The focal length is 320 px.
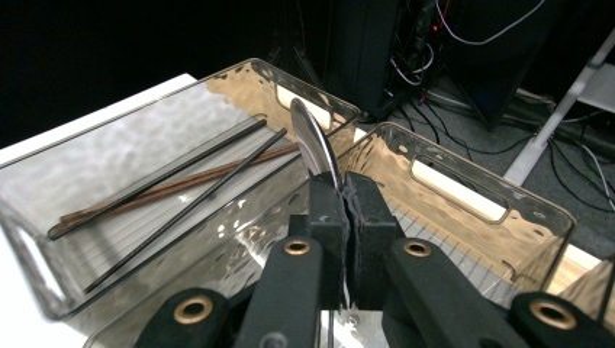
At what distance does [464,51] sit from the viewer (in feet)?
4.481

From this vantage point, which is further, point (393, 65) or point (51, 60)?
point (393, 65)

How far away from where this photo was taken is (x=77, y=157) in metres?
0.273

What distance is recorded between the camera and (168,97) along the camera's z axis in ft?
1.013

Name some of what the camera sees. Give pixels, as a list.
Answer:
- metal spoon [311, 141]

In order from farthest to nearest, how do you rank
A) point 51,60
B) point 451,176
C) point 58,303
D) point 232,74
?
1. point 51,60
2. point 232,74
3. point 451,176
4. point 58,303

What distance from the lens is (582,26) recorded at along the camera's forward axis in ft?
4.554

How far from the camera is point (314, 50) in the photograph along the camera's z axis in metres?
1.377

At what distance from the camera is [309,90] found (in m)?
0.320

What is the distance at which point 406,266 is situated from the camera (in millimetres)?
63

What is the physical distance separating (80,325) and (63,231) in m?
0.147

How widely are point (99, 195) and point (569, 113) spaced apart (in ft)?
6.072

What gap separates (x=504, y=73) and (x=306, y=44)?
0.789 meters

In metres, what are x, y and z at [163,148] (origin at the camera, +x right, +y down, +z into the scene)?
(-0.152, -0.027, 0.332)

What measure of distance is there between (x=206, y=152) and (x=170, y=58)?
0.801 meters

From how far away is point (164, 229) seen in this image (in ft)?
0.926

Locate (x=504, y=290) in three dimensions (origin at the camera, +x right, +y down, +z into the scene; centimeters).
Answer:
(15.3, 9.1, 24.4)

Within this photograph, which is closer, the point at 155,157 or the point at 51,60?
the point at 155,157
